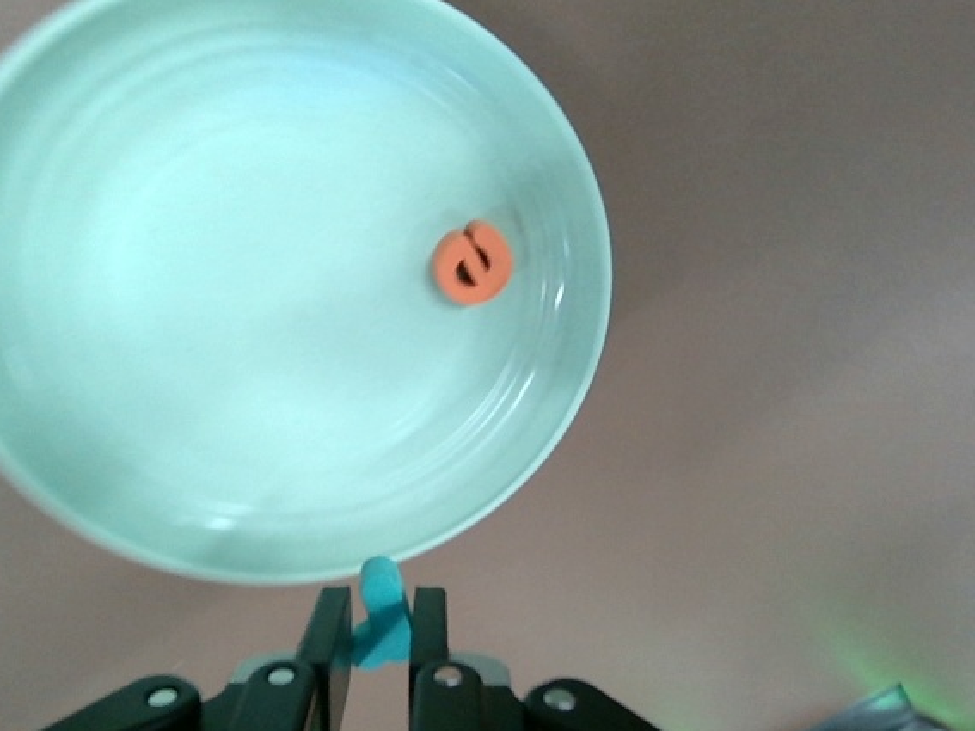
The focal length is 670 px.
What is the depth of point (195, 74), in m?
0.179
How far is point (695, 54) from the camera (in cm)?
20.7
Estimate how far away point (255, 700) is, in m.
0.111
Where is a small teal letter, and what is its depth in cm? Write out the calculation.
Location: (379, 599)
Opposite edges: (377, 668), (391, 559)
Span in the image = √((391 − 377)² + (668 − 559)²) = 110 px
Real span ≈ 2.5 cm
Distance from the camera = focal length × real span ÷ span in the image = 670 × 2.5 ÷ 110 = 15.2 cm
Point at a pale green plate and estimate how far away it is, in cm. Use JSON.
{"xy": [133, 315], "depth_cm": 21.0}
